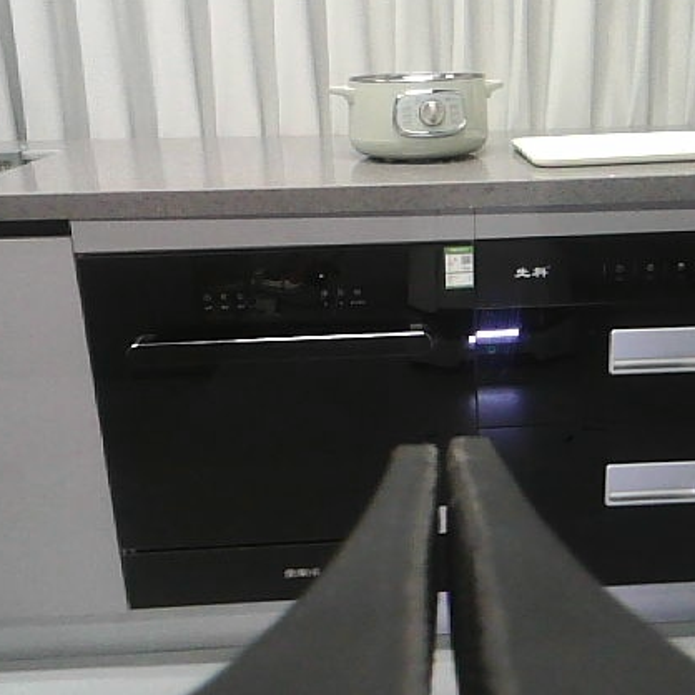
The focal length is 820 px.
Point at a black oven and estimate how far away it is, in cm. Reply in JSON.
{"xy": [649, 374], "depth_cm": 130.3}
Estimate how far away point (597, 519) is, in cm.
137.8
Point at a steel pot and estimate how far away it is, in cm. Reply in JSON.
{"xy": [416, 115], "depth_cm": 131.2}
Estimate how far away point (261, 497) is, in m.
1.326
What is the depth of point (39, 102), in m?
1.757
